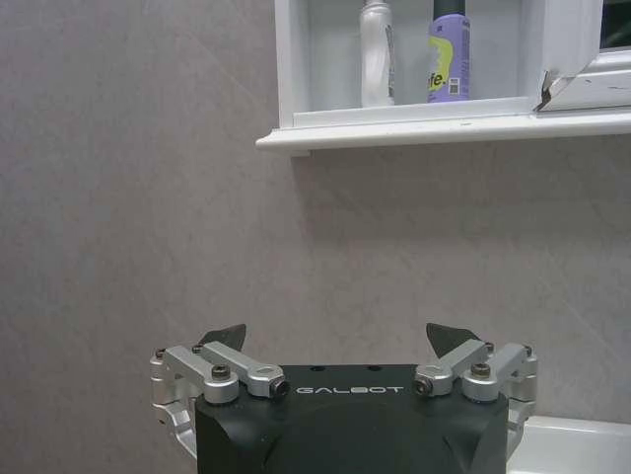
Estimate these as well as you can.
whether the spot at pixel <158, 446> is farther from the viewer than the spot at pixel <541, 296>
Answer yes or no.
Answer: Yes.
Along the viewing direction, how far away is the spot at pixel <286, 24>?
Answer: 43cm.
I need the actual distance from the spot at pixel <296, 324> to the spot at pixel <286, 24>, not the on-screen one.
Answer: 40cm.
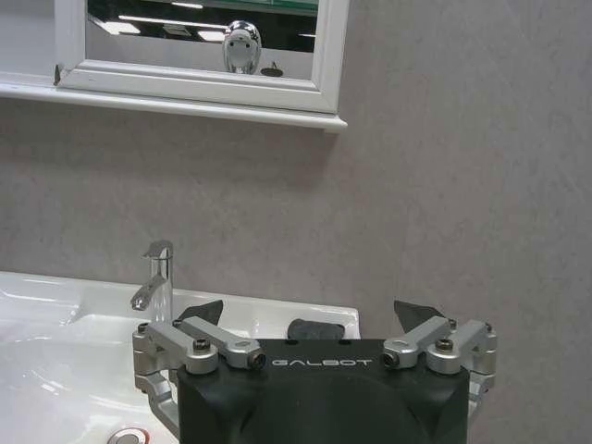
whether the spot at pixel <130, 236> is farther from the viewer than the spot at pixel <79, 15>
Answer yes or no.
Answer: Yes.
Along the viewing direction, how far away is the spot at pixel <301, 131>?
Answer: 69cm.
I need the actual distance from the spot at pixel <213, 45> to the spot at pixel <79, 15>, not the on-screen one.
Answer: 22cm.
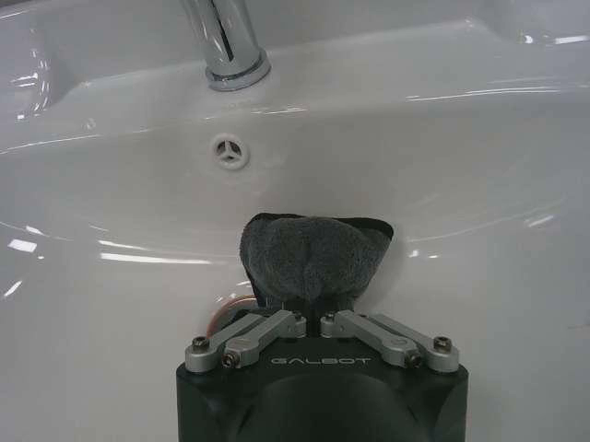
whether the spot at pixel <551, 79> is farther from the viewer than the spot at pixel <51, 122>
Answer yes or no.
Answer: No.
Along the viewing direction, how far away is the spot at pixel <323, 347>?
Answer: 13cm.
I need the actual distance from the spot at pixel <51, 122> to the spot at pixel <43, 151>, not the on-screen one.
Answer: 3cm.
